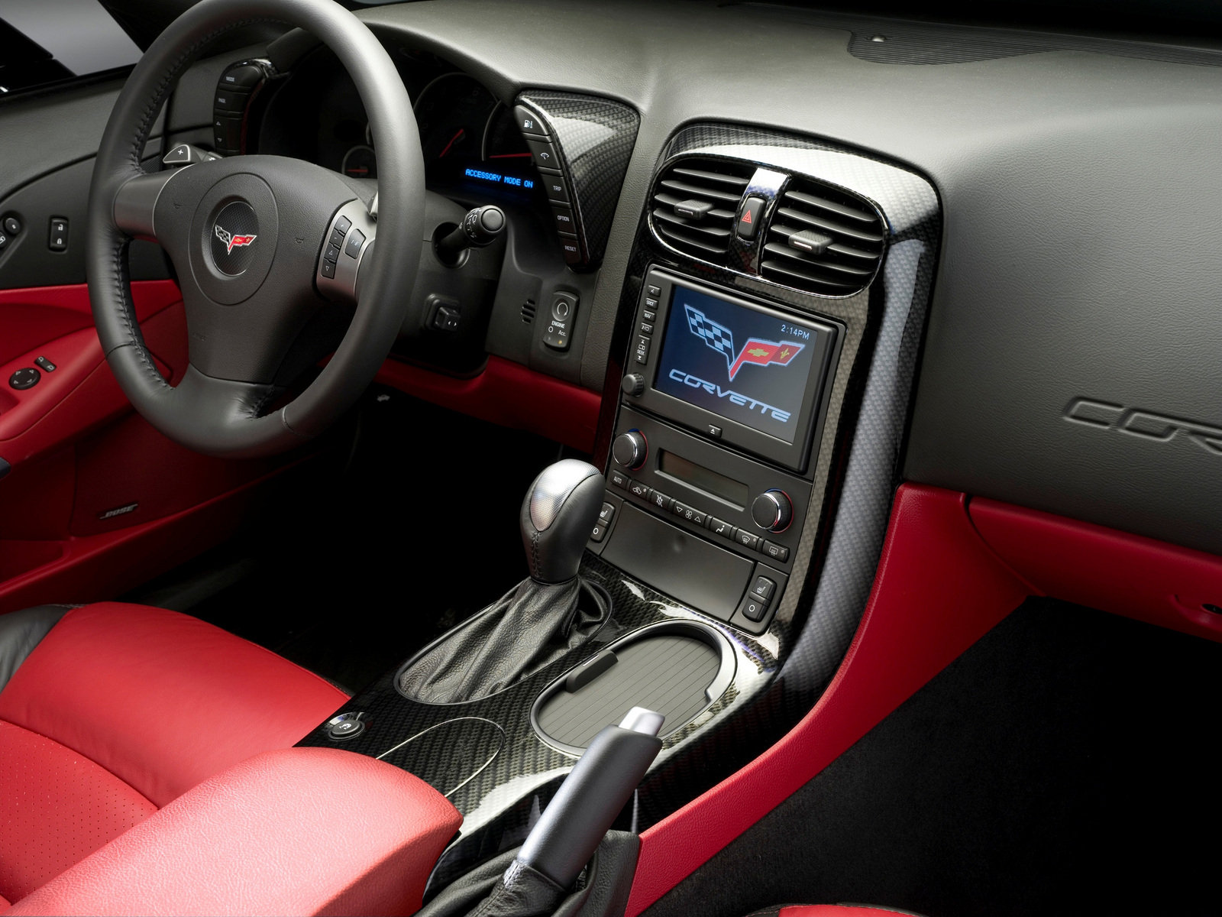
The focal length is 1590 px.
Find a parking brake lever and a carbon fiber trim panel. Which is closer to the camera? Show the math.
Parking brake lever: at (592, 798), depth ≈ 83.1 cm
Carbon fiber trim panel: at (816, 568), depth ≈ 111.6 cm
Compare the depths: 83.1 < 111.6
Closer to the camera: parking brake lever
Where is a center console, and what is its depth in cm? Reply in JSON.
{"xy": [699, 492], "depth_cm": 118.4}
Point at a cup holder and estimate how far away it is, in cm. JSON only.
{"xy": [638, 680], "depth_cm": 110.6}
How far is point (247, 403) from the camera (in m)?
1.212
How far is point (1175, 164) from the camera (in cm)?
102.1
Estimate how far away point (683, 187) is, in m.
1.191
